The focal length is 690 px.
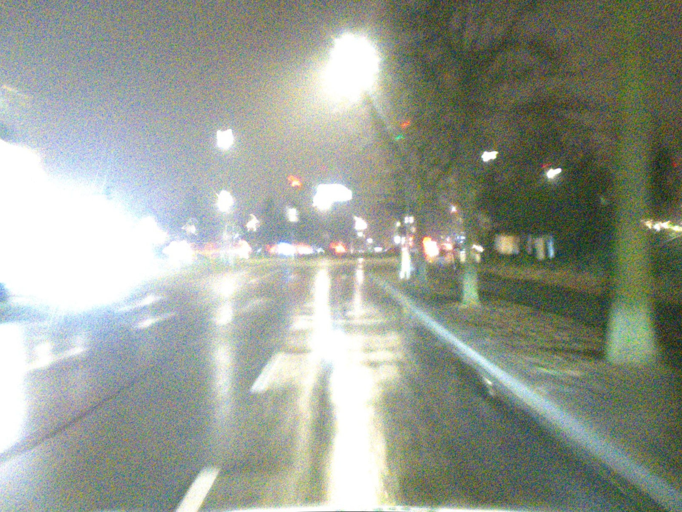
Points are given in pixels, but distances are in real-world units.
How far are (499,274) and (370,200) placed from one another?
20563 mm

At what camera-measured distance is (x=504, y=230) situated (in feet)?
124

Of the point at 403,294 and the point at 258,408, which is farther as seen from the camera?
the point at 403,294

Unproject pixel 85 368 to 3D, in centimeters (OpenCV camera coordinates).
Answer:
(-348, 146, 945)

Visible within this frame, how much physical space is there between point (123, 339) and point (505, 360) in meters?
6.86

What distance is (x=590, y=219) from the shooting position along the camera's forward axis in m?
28.8

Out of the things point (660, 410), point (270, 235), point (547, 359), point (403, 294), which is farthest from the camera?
point (270, 235)

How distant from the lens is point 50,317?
1632 cm

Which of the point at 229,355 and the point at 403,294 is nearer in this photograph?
the point at 229,355

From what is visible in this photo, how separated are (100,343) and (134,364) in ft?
8.23

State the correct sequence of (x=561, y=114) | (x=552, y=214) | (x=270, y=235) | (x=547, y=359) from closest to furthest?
(x=547, y=359)
(x=561, y=114)
(x=552, y=214)
(x=270, y=235)

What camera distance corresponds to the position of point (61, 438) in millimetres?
5970

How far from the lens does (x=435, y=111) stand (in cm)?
2035

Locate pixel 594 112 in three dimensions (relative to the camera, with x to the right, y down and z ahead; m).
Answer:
(5.89, -3.19, 15.90)

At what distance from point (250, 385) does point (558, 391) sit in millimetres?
3582

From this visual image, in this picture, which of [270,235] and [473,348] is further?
[270,235]

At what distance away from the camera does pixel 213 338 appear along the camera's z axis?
12.7 m

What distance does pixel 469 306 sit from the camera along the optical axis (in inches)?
699

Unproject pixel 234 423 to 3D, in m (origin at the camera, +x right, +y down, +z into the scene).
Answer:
(-1.02, 1.53, 6.61)

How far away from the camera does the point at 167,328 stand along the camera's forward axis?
47.5 feet

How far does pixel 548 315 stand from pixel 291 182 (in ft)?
129

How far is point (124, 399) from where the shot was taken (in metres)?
7.63

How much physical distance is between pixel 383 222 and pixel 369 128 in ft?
84.3
